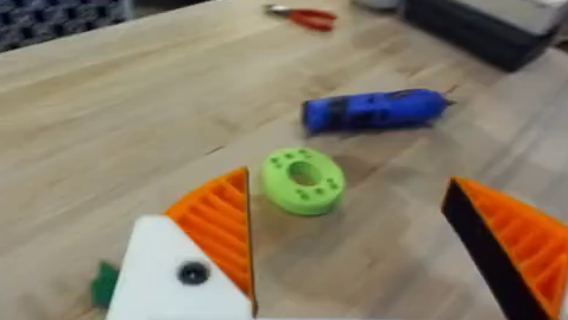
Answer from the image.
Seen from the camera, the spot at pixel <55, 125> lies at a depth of 18.9 in.
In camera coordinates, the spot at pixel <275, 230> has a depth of 17.1 in.
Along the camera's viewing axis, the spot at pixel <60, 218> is 15.6 in out.
